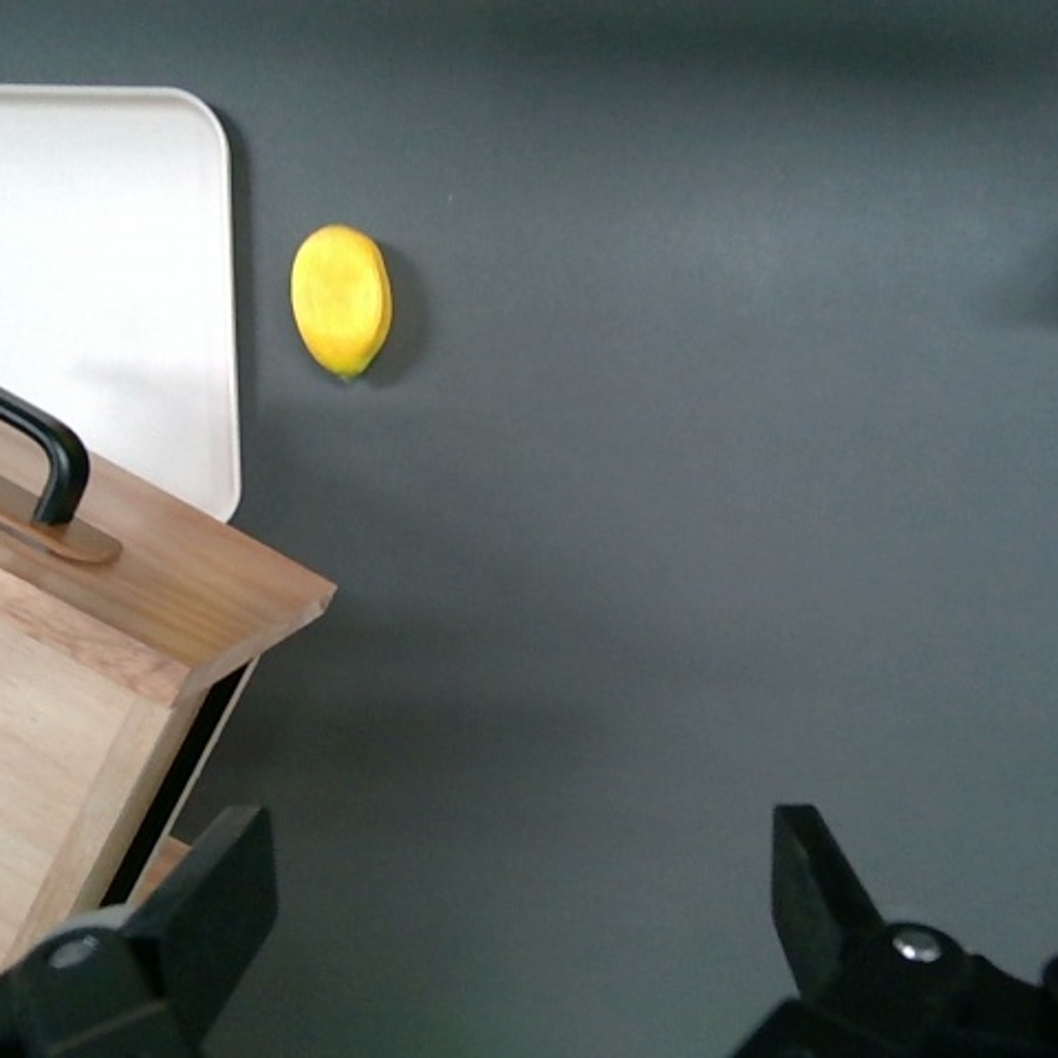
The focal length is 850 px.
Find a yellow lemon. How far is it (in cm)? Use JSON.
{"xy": [340, 270], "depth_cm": 48.4}
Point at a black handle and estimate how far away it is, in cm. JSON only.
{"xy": [65, 452], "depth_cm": 28.0}
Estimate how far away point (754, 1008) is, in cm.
59.2
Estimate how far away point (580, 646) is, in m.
0.554
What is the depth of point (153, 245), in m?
0.518
